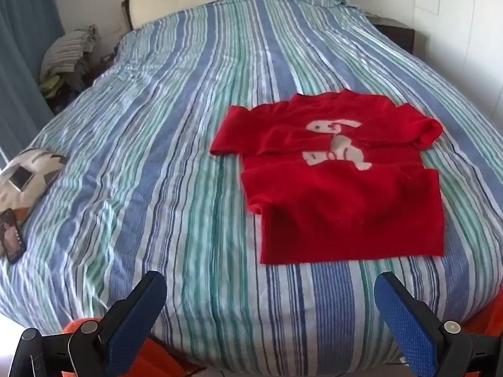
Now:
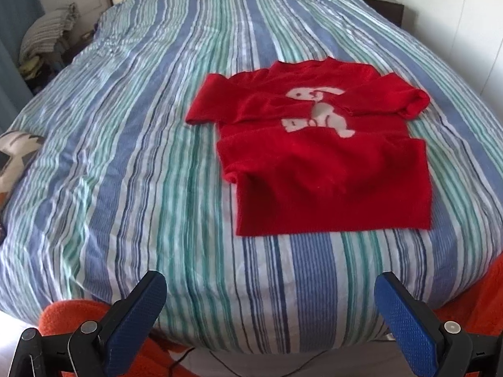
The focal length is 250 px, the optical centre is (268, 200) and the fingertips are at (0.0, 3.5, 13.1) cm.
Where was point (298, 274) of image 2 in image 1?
[318, 301]
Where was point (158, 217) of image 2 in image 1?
[184, 244]
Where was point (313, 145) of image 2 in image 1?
[333, 177]
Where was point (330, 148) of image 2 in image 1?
[349, 181]
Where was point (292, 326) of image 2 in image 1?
[311, 349]
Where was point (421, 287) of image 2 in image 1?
[434, 310]
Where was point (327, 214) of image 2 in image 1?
[346, 244]
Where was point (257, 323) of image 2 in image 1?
[278, 346]
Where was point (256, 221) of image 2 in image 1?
[280, 250]
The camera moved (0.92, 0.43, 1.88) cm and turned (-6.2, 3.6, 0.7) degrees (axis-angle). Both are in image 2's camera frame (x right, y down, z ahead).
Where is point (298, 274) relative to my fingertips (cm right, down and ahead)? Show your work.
Match in image 1: (318, 301)
Lens distortion: small
Without the rotation = (318, 301) rotated by (6.2, -3.6, -0.7) degrees = (301, 269)
Parallax in y = 269 - 274 = -5 px, too small to triangulate
Depth by eye: about 26.4 cm
Right of the camera: about 3.3 cm
Down from the camera: about 8.1 cm
Offset = (right, down, depth) - fingertips = (3.3, 8.1, 26.4) - (0.0, 3.5, 13.1) = (3.3, 4.6, 13.3) cm
Would the fingertips close on that exact spot? no
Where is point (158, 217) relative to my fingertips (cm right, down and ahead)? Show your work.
Match in image 1: (184, 244)
Lens distortion: too large to triangulate
Depth by eye: about 31.9 cm
Right of the camera: about -15.1 cm
Down from the camera: about 2.3 cm
Offset = (right, down, depth) - fingertips = (-15.1, 2.3, 31.9) - (0.0, 3.5, 13.1) = (-15.1, -1.2, 18.8) cm
Would the fingertips close on that exact spot? no
